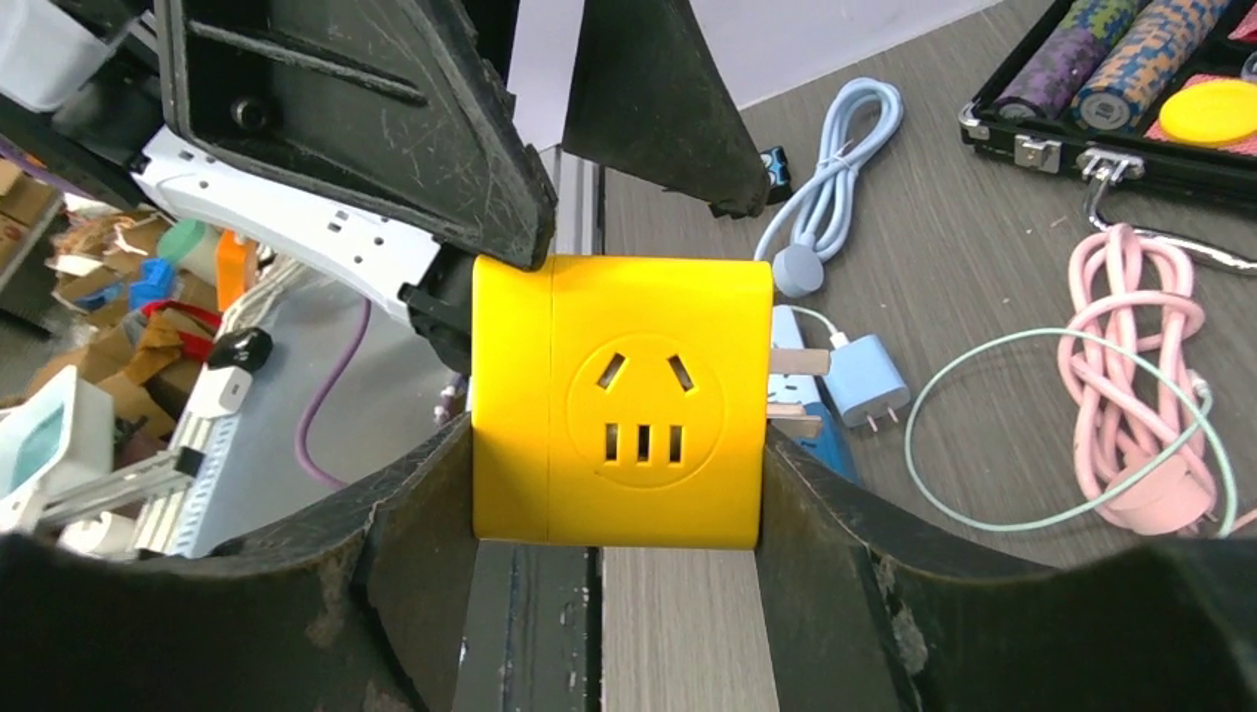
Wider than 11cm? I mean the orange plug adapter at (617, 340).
No
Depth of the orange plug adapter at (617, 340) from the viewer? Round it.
12cm
